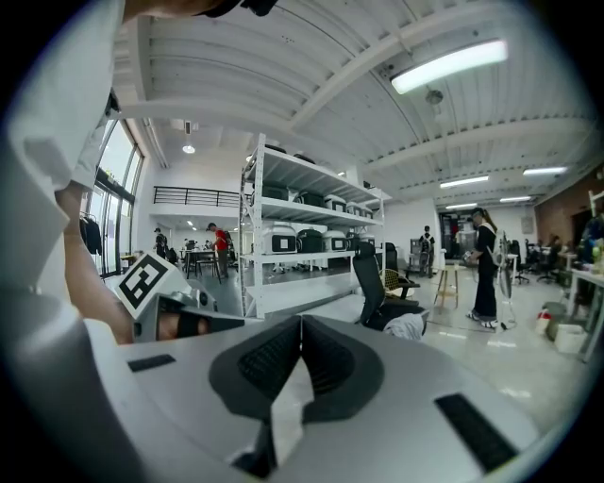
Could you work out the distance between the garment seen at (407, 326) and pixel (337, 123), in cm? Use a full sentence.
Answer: The vector from the garment seen at (407, 326) to pixel (337, 123) has a length of 246 cm.
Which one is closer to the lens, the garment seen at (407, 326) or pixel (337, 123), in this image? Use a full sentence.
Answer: Comparing the garment seen at (407, 326) and pixel (337, 123), the smaller distance from the camera belongs to the garment seen at (407, 326).
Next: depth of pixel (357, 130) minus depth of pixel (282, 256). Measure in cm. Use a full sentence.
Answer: Subtracting the depth of pixel (282, 256) from that of pixel (357, 130) gives 75 cm.
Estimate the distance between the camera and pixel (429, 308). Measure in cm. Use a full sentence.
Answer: Relative to the camera, pixel (429, 308) sits at a depth of 178 cm.
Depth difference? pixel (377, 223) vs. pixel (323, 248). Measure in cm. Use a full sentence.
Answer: The front-to-back separation from pixel (323, 248) back to pixel (377, 223) is 31 cm.
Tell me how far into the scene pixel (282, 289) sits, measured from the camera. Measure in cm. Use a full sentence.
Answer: Looking through the camera, pixel (282, 289) is about 143 cm away.
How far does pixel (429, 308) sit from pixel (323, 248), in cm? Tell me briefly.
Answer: Straight-line distance, pixel (323, 248) to pixel (429, 308): 214 cm.
